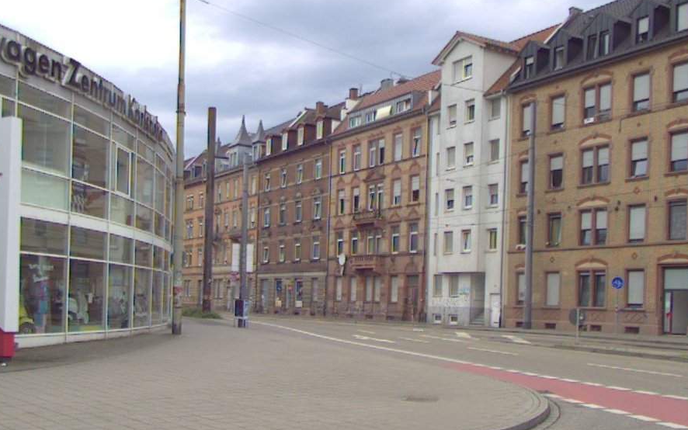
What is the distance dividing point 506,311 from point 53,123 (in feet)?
114

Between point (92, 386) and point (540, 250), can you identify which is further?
point (540, 250)

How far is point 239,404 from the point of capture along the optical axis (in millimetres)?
9627

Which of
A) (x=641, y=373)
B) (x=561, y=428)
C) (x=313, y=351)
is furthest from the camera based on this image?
(x=313, y=351)

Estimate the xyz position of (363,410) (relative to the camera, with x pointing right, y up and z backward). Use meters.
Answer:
(0.25, -2.44, -9.84)

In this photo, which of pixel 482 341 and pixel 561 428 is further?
pixel 482 341

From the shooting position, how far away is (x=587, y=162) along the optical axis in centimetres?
4509

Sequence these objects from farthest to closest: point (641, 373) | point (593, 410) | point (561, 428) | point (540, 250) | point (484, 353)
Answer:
1. point (540, 250)
2. point (484, 353)
3. point (641, 373)
4. point (593, 410)
5. point (561, 428)

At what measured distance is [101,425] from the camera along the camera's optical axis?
7.59 m

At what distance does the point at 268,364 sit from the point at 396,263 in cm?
4327

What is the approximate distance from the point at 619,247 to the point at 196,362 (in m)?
32.9

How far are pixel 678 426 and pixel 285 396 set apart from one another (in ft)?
16.8

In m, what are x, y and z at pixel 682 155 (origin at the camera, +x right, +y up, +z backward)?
(16.40, 2.64, -40.59)

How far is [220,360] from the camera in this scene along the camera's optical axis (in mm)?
15565

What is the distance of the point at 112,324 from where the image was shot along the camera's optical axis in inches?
876

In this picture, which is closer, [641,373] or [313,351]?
[641,373]

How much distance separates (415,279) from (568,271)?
13116 millimetres

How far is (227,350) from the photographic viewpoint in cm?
1786

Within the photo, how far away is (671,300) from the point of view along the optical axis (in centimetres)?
4211

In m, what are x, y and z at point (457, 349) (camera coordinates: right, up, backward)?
(3.25, -3.76, -22.41)

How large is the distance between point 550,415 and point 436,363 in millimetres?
6386

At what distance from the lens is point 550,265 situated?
46.7 m

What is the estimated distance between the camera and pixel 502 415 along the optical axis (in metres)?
10.0
